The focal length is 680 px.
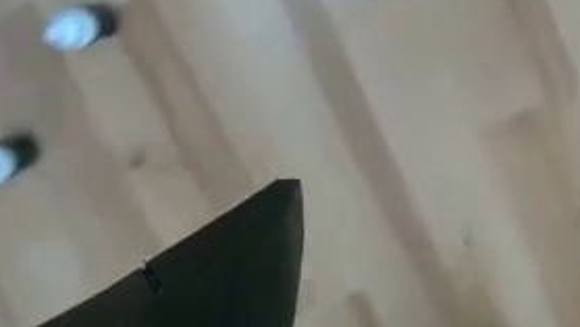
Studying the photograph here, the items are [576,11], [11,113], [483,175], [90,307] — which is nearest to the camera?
[90,307]

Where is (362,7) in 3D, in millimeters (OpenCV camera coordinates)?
(36, -76, 326)

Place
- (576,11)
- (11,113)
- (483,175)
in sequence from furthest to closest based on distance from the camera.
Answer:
(11,113) > (483,175) > (576,11)

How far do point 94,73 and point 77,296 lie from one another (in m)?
0.123

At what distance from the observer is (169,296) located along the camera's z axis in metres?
0.073

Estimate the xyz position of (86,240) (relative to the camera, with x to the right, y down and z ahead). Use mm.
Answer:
(-104, 39, 385)

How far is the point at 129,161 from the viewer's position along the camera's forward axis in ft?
1.208

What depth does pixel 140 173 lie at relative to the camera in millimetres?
369

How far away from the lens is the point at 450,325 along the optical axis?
367mm

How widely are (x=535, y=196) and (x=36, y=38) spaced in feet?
0.868

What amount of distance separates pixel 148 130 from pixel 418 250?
153mm

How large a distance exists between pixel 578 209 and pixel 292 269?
11.01 inches

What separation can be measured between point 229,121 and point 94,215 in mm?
89

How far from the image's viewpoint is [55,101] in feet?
1.199

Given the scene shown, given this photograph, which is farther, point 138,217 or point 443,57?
point 138,217

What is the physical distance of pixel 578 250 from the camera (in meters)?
0.343

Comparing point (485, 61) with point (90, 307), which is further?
point (485, 61)

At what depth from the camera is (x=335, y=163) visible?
0.351 metres

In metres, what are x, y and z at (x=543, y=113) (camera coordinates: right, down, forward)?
(0.128, -0.025, 0.326)

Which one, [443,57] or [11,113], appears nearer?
[443,57]

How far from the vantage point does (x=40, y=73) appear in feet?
1.190

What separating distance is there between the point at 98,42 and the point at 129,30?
1.7 cm

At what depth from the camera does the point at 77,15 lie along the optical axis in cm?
31.6
